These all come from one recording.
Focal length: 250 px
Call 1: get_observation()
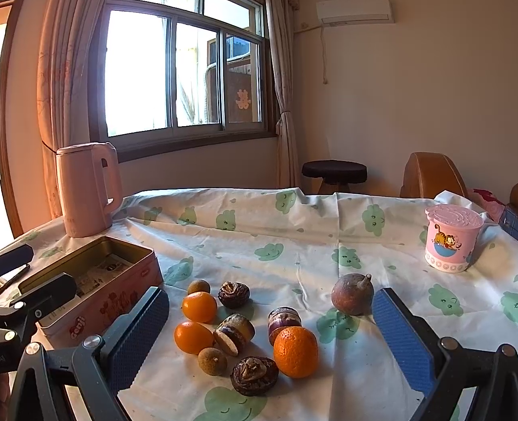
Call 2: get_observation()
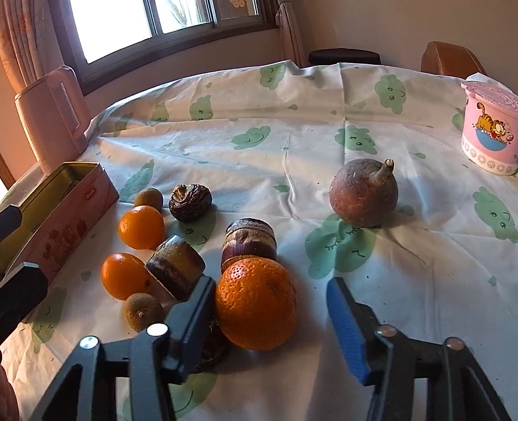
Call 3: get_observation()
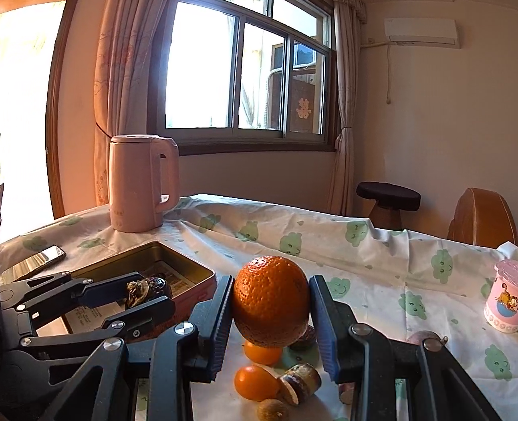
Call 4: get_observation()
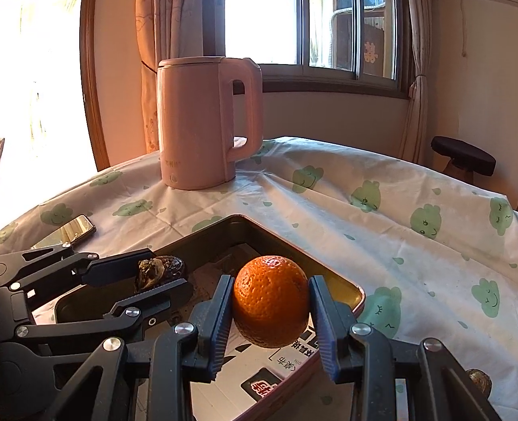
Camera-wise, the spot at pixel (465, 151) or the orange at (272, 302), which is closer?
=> orange at (272, 302)
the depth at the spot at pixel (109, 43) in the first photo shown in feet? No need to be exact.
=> 3
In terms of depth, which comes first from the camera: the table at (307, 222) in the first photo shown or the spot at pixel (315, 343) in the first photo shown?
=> spot at pixel (315, 343) in the first photo shown
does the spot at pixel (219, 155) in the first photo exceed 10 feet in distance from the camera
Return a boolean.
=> False
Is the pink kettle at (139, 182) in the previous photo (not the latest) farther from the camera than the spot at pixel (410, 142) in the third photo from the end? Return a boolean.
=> True
